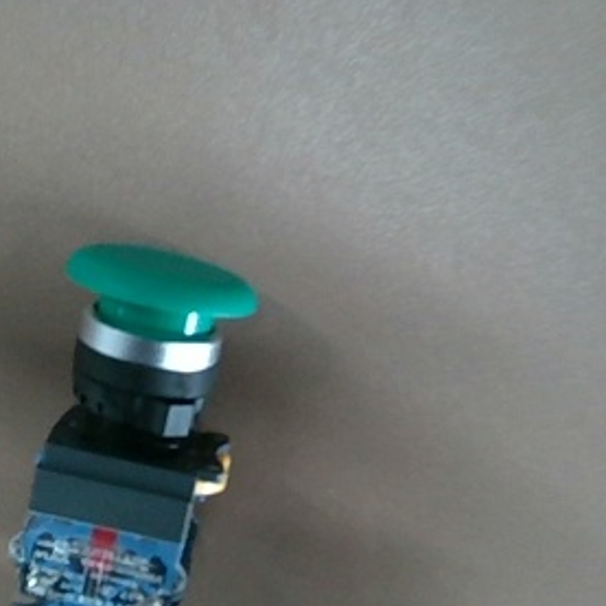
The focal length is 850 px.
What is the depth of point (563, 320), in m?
0.184
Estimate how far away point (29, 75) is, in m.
0.180
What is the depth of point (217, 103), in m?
0.179
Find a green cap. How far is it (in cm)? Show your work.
Position in the image: (158, 292)
Edge pixels: (70, 276), (250, 312)
Size in pixels = √((250 - 70)² + (312 - 276)²) = 184 px
Actual size ≈ 3.6 cm
Depth = focal length · actual size / size in pixels = 850 · 3.6 / 184 = 16.6 cm
